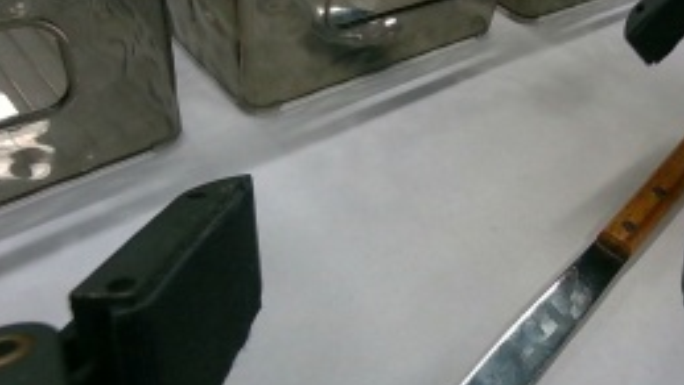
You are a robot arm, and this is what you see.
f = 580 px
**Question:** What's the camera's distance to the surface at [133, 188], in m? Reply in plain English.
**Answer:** Seen from the camera, the surface at [133, 188] lies at a depth of 0.207 m.

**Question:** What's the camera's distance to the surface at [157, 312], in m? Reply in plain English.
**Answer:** Seen from the camera, the surface at [157, 312] lies at a depth of 0.071 m.

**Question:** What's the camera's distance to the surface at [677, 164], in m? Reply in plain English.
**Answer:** Seen from the camera, the surface at [677, 164] lies at a depth of 0.219 m.

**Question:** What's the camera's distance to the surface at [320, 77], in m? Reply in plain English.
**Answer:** Seen from the camera, the surface at [320, 77] lies at a depth of 0.243 m.

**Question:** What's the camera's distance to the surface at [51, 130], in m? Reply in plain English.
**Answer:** Seen from the camera, the surface at [51, 130] lies at a depth of 0.187 m.

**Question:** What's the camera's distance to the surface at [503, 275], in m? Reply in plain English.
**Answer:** Seen from the camera, the surface at [503, 275] lies at a depth of 0.189 m.

